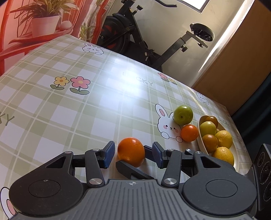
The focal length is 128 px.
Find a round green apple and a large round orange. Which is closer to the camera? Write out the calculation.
Round green apple: pixel (183, 115), depth ≈ 24.5 cm
Large round orange: pixel (131, 150), depth ≈ 13.6 cm
Comparison: 13.6 < 24.5
Closer: large round orange
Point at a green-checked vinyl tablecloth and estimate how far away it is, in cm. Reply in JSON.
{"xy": [81, 118], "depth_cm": 17.7}
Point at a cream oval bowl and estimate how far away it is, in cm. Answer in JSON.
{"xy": [201, 143], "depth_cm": 22.6}
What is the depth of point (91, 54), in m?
0.31
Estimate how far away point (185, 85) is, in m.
0.46
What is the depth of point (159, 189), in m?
0.05
